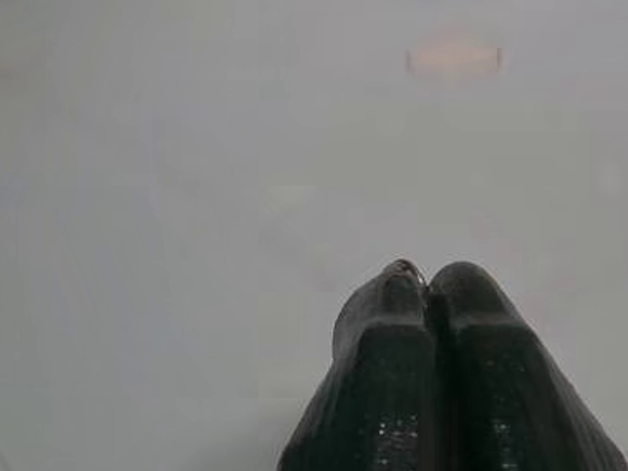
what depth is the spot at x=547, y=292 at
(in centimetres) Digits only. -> 21.2
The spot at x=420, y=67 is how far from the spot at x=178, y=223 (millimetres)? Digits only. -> 164
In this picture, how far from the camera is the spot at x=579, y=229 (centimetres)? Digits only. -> 23.5
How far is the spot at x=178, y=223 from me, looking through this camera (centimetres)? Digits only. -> 26.8
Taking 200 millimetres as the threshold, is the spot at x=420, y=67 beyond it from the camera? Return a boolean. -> True
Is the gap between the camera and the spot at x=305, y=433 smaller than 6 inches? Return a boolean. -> True
